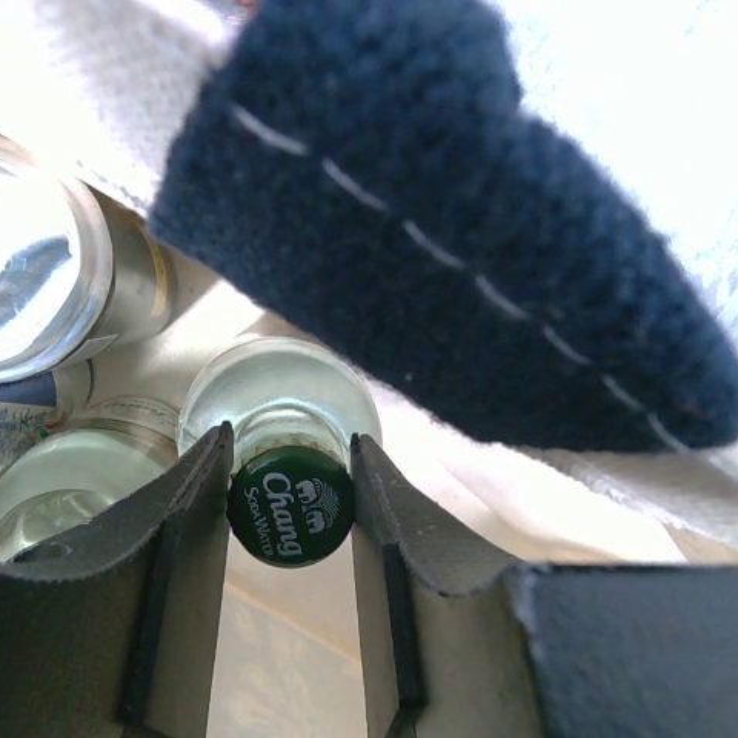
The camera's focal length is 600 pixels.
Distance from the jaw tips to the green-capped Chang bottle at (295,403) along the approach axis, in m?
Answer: 0.014 metres
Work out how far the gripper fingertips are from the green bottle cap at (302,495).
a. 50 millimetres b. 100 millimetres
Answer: a. 50 millimetres
